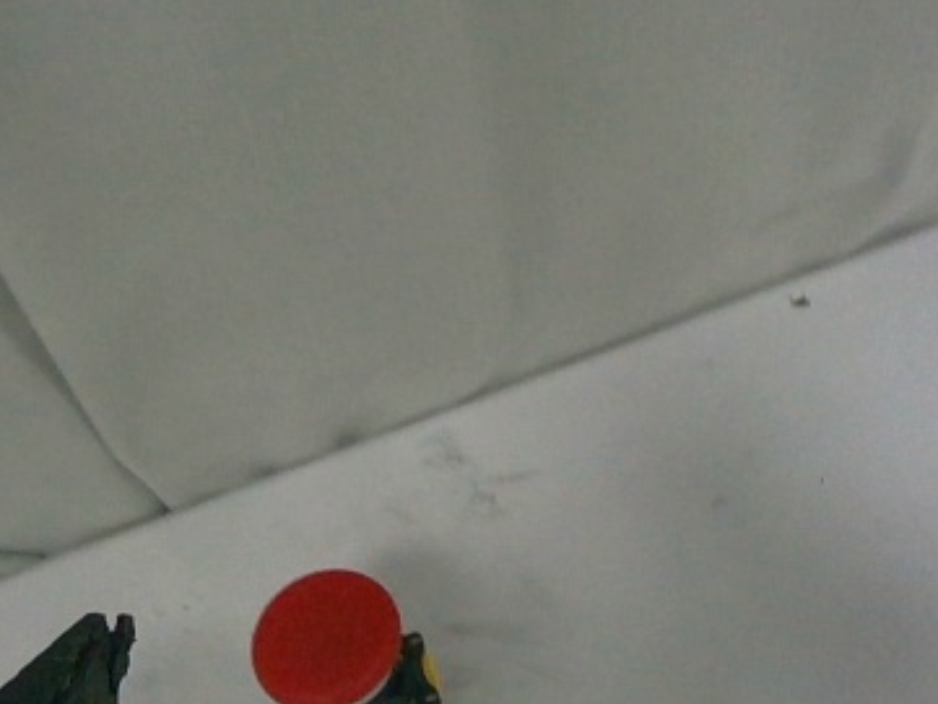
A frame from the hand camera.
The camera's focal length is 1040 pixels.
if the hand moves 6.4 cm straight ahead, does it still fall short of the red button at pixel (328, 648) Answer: yes
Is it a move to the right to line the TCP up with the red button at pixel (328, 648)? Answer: no
